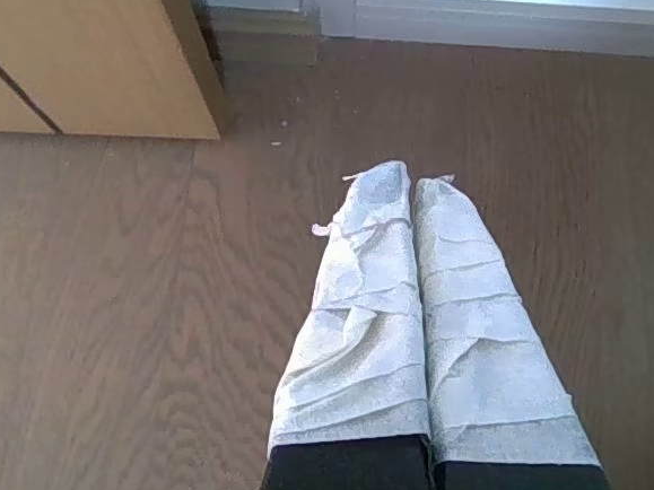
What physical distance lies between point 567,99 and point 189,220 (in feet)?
1.313

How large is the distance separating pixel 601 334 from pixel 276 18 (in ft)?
1.405

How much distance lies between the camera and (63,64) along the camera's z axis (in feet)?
1.861

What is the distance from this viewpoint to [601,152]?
72.8 cm

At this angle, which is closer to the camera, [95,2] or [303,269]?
[95,2]

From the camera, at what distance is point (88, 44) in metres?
0.532

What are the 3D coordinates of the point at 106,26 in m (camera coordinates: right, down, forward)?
(-0.152, -0.151, 0.505)

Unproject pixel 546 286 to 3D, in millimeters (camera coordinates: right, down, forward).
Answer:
(208, 39, 696)

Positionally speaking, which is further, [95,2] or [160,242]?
[160,242]

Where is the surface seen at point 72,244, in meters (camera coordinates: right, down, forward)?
(-0.243, -0.001, 0.706)

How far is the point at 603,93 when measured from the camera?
74.4cm

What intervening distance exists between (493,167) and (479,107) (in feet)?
0.215

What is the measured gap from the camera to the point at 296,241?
27.87 inches

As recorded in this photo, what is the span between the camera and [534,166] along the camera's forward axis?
0.726m

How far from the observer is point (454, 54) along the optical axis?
75.6 cm

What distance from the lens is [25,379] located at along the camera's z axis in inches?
26.61

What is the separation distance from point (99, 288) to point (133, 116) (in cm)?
16.5

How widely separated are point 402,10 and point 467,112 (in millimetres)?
120

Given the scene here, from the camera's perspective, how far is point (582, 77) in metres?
0.749

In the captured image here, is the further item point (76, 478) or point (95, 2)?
point (76, 478)

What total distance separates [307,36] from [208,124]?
132 millimetres
